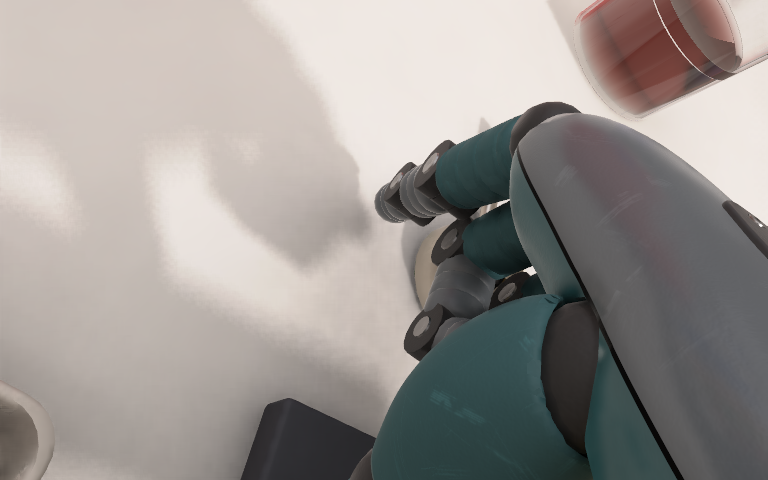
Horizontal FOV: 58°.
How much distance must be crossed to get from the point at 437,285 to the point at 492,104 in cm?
14.9

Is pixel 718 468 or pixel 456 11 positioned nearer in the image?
pixel 718 468

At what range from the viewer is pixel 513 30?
334mm

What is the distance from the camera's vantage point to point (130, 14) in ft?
0.69

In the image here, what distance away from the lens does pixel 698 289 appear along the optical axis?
0.286 feet

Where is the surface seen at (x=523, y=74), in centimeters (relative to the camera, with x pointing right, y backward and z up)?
(6.5, -32.7, 7.8)

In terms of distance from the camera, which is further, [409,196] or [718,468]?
[409,196]

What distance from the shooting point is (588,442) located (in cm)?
9.0

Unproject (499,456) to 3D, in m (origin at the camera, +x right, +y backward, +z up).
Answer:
(0.016, -0.099, -0.031)

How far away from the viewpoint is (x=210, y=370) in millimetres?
190

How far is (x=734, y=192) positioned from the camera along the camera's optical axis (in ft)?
1.38

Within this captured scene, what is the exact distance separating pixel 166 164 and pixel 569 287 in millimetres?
137

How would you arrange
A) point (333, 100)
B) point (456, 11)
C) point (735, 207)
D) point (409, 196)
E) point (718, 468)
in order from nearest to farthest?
1. point (718, 468)
2. point (735, 207)
3. point (409, 196)
4. point (333, 100)
5. point (456, 11)

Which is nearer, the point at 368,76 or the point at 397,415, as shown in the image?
the point at 397,415

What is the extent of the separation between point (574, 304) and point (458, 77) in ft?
0.69

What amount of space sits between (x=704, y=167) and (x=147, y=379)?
347 mm

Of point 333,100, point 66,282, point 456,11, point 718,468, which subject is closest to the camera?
point 718,468

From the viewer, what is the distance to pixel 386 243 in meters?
0.24

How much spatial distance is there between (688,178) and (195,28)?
16.7 cm

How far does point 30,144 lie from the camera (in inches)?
7.13

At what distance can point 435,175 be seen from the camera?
0.584 feet

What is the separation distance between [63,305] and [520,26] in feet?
0.82

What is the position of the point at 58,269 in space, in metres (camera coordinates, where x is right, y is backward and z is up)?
(-0.082, -0.175, -0.007)
